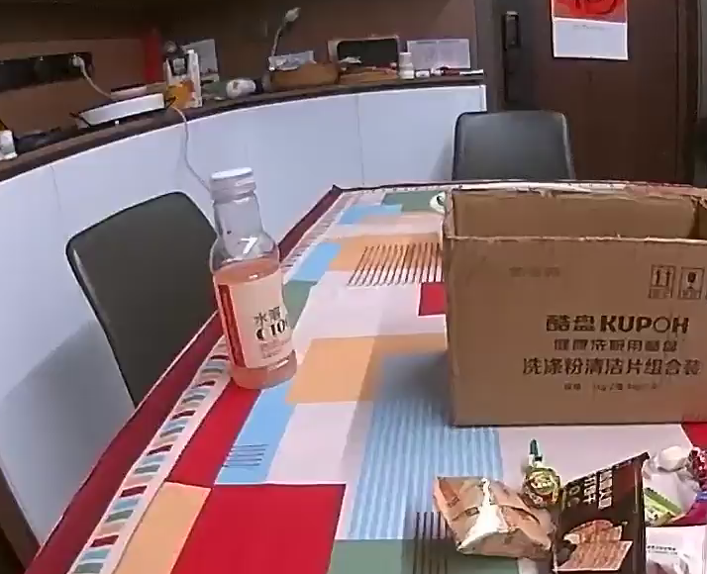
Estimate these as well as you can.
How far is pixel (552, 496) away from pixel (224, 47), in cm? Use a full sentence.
Pixel (552, 496) and pixel (224, 47) sit about 249.9 cm from each other.
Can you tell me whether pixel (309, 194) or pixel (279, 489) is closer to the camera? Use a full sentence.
Looking at pixel (309, 194) and pixel (279, 489), what sits nearer the lens is pixel (279, 489).
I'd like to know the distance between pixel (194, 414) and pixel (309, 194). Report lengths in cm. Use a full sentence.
In the real scene, pixel (194, 414) and pixel (309, 194) are separated by 186.2 cm, point to point.
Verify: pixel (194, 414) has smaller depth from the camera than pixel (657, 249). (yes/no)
no
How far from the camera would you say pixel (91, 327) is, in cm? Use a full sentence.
Seen from the camera, pixel (91, 327) lies at a depth of 125.4 cm.
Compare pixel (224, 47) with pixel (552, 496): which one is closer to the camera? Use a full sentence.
Of the two, pixel (224, 47) and pixel (552, 496), the one nearest the camera is pixel (552, 496).
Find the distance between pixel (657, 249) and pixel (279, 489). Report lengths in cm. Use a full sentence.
A string stretched from pixel (657, 249) to pixel (279, 489) would measure 30.4 cm.
